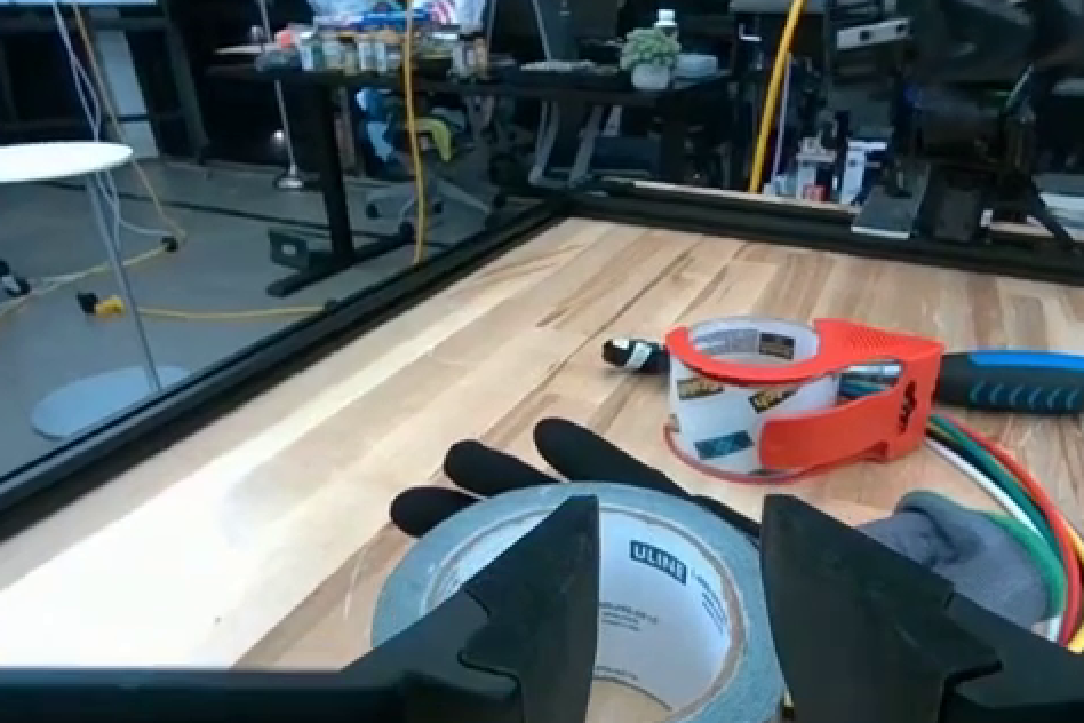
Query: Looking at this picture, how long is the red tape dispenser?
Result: The length of the red tape dispenser is about 13.0 centimeters.
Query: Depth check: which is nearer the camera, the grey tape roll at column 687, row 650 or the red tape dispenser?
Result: The nearer to the camera, of the grey tape roll at column 687, row 650 and the red tape dispenser, is the grey tape roll.
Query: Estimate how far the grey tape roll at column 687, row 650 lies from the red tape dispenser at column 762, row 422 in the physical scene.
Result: The Euclidean distance from the red tape dispenser at column 762, row 422 to the grey tape roll at column 687, row 650 measures 14.9 centimeters.
